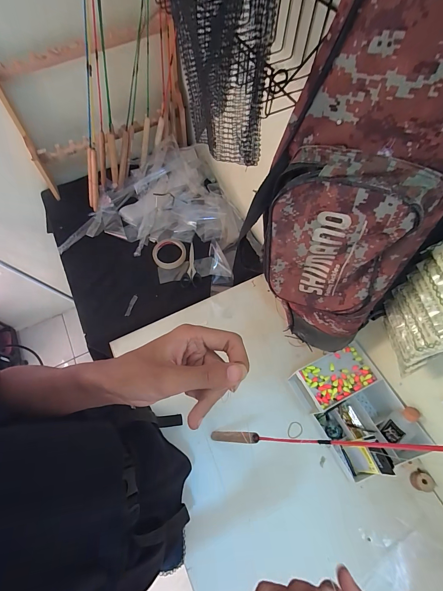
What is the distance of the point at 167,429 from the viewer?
1.925 ft

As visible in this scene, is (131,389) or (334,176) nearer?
(131,389)

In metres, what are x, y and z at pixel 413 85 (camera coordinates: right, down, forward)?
(0.138, -0.151, 0.222)

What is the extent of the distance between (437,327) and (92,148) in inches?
33.76

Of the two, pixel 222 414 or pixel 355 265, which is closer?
pixel 355 265

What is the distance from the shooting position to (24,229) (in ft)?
3.21

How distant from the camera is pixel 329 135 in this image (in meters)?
0.28

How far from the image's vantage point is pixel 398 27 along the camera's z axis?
0.680 ft

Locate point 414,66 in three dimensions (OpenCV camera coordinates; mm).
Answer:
(134, -159, 215)

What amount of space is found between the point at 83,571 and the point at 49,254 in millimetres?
1095

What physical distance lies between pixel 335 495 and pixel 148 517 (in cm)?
38.7

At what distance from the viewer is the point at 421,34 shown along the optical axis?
204 mm

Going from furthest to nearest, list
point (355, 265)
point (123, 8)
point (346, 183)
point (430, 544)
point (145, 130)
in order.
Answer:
point (145, 130), point (123, 8), point (430, 544), point (355, 265), point (346, 183)

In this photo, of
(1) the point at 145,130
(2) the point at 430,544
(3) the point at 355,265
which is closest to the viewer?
(3) the point at 355,265

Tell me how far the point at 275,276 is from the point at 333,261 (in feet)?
0.28

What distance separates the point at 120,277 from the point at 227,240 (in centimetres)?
31.8

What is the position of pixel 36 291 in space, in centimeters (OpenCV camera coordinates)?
(-88.1, -1.7, 125.9)

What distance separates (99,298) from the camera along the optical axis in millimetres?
740

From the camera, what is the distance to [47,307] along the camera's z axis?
134.7 cm

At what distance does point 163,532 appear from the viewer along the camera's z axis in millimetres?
377

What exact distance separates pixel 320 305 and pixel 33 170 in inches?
36.21

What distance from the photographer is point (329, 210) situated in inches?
11.95

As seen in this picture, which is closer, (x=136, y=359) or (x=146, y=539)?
(x=136, y=359)
